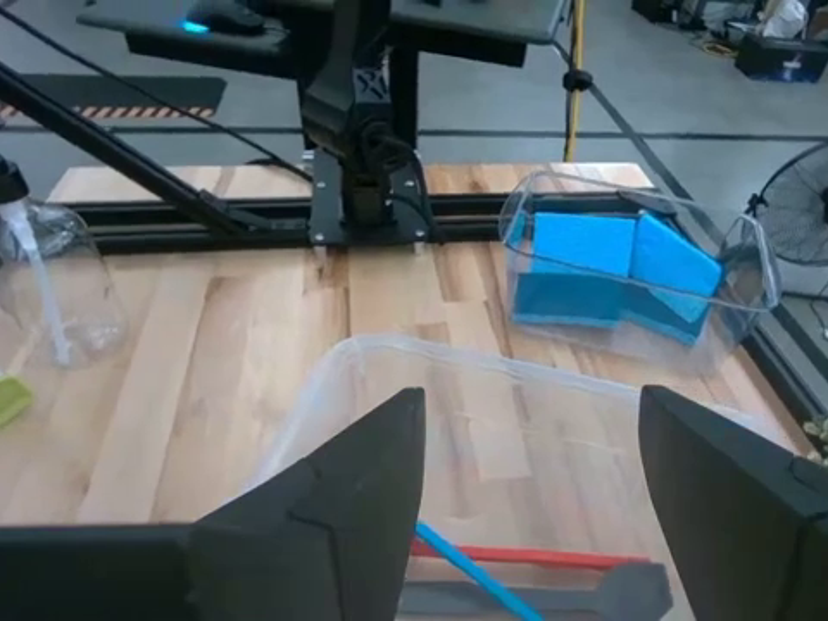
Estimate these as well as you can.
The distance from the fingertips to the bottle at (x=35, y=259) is 44.2 cm.
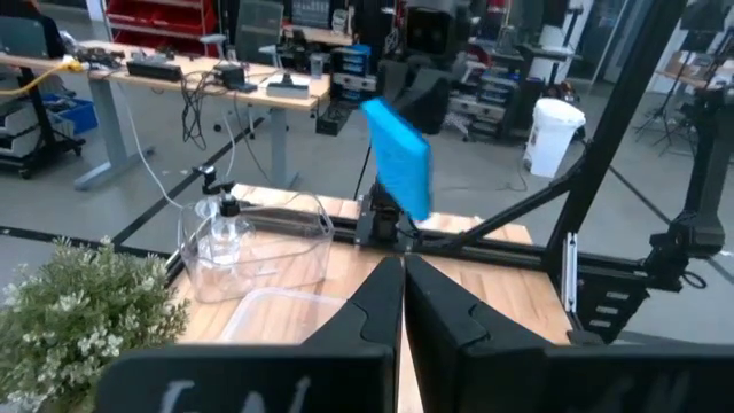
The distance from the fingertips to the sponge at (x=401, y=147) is 16.1 cm.
